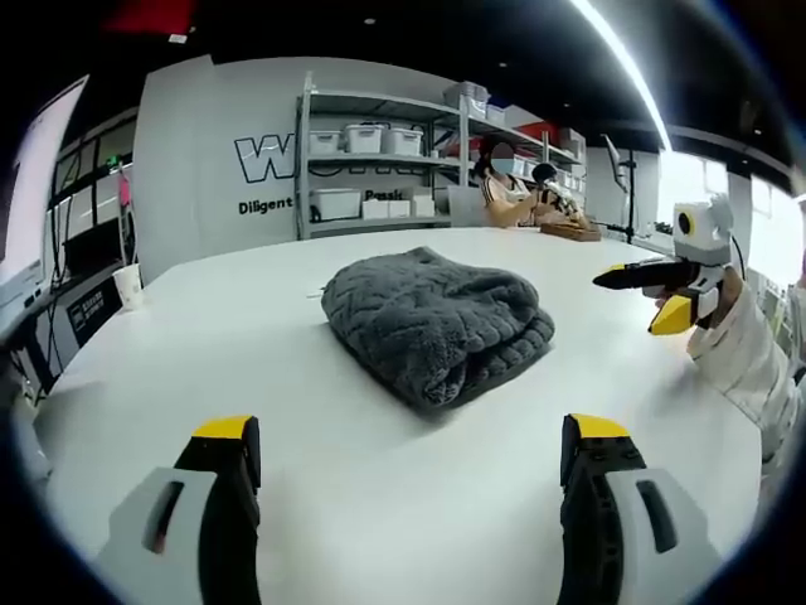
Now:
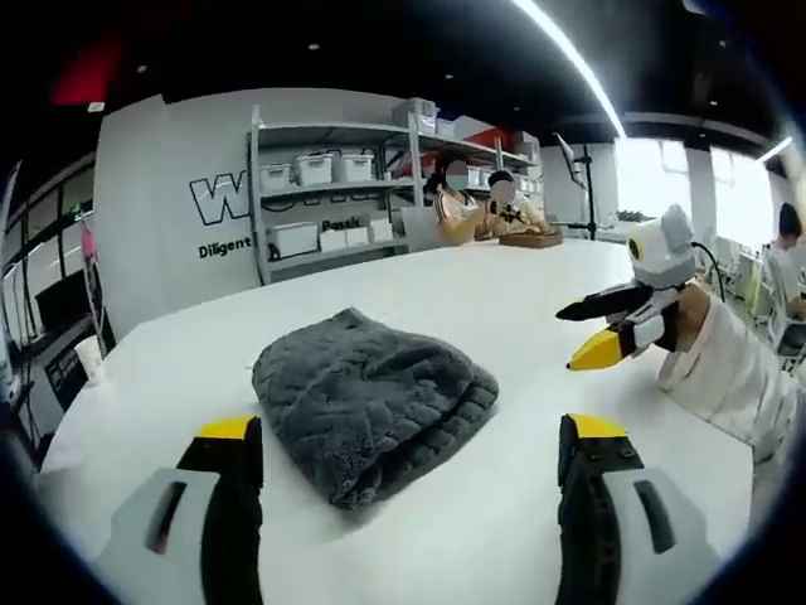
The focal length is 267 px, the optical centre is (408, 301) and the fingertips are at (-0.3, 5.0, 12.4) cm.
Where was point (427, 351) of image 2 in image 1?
[504, 278]
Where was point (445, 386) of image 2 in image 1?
[516, 310]
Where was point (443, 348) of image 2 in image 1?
[517, 278]
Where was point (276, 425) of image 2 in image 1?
[356, 329]
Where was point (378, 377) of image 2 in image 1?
[459, 296]
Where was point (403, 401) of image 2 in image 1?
[487, 312]
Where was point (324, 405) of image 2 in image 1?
[413, 308]
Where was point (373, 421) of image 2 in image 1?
[465, 321]
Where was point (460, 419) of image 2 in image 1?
[526, 342]
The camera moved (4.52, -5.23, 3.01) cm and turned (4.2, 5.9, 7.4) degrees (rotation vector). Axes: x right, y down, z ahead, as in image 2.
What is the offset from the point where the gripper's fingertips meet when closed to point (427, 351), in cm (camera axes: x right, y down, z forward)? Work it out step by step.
Match in image 1: (504, 278)
Lens distortion: small
Corrected for the turn = (504, 278) rotated by (-4.2, -5.9, -7.4) degrees = (471, 288)
Shift in y = 288 - 351 = -63 px
Pixels from centre = 288 - 301 = -13 px
Depth = (focal length * move down - pixels from centre * move ahead) / shift = (267 * (-5.23) - (-13) * 3.01) / (-63) = (-1396.41 - (-39.13)) / (-63) = -1357.28 / (-63) = 21.5 cm
Right of the camera = (x - centre x) * depth / focal length = (427 - 408) * 21.5 / 267 = 1.5 cm
Down from the camera = (y - centre y) * depth / focal length = (351 - 301) * 21.5 / 267 = 4.0 cm
From the fingertips = (right, down, depth) - fingertips = (1.5, 4.0, 21.5) - (-0.3, 5.0, 12.4) = (1.8, -1.0, 9.1) cm
Between the fingers? no
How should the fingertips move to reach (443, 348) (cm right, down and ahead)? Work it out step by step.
Match in image 1: (517, 278)
Lens distortion: small
Corrected for the turn = (517, 278) rotated by (-4.2, -5.9, -7.4) degrees = (483, 286)
Shift in y = 286 - 348 = -62 px
Pixels from centre = 286 - 301 = -15 px
Depth = (focal length * move down - pixels from centre * move ahead) / shift = (267 * (-5.23) - (-15) * 3.01) / (-62) = (-1396.41 - (-45.15)) / (-62) = -1351.26 / (-62) = 21.8 cm
Right of the camera = (x - centre x) * depth / focal length = (443 - 408) * 21.8 / 267 = 2.9 cm
Down from the camera = (y - centre y) * depth / focal length = (348 - 301) * 21.8 / 267 = 3.8 cm
From the fingertips = (right, down, depth) - fingertips = (2.9, 3.8, 21.8) - (-0.3, 5.0, 12.4) = (3.2, -1.2, 9.4) cm
Between the fingers? no
